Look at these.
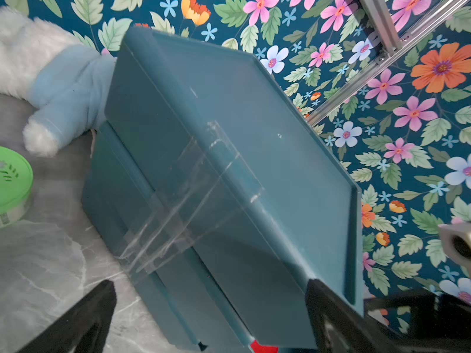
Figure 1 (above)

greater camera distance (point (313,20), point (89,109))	point (313,20)
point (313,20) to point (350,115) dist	0.38 metres
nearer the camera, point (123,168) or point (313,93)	point (123,168)
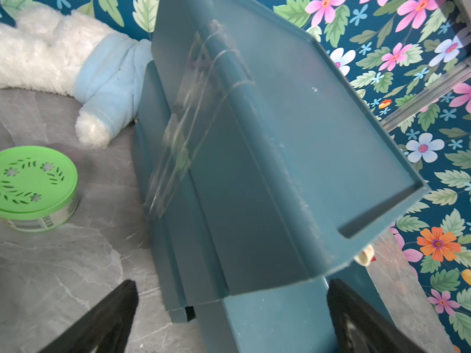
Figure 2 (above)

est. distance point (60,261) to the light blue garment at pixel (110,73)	0.21 metres
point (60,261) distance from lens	0.20 metres
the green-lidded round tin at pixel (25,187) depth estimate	0.18 metres
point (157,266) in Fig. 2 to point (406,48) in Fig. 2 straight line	0.69 metres
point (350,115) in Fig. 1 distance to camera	0.76 metres
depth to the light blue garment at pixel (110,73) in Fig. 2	0.25 metres
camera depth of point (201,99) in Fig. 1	0.12 metres
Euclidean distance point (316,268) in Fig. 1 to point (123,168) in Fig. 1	0.15 metres
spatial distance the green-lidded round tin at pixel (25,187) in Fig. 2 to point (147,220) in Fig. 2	0.11 metres
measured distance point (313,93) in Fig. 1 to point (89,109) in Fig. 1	0.70 metres
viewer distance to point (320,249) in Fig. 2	0.07 metres
